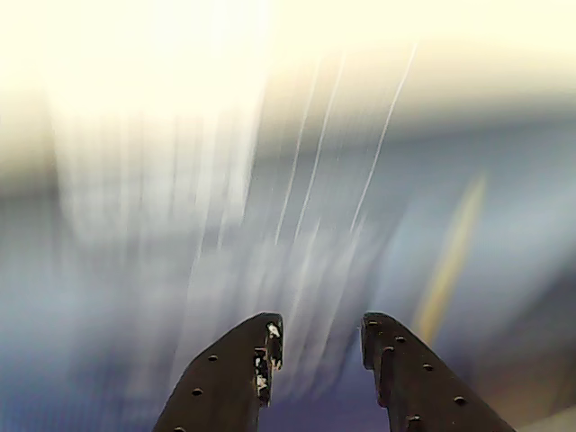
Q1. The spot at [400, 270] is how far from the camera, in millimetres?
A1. 186

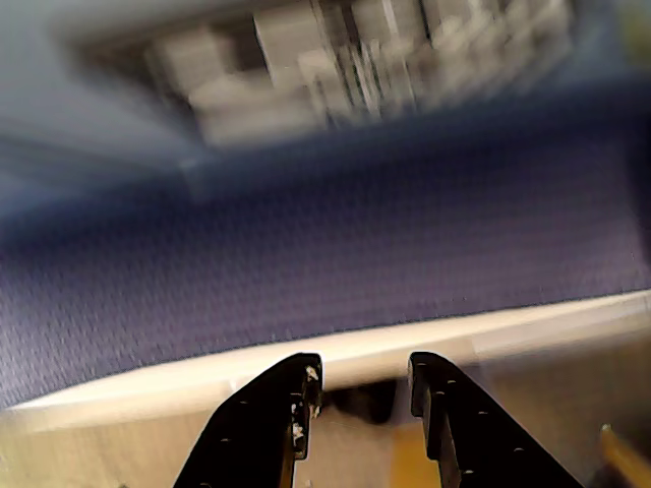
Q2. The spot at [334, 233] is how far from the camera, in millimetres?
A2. 262

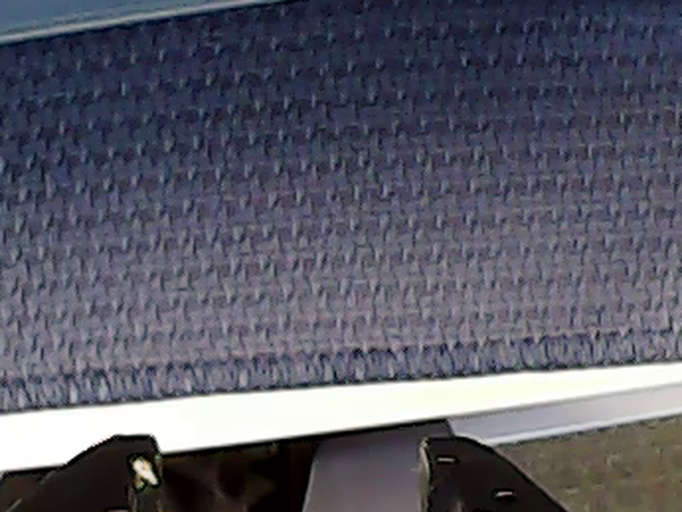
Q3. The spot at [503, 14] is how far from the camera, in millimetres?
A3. 323

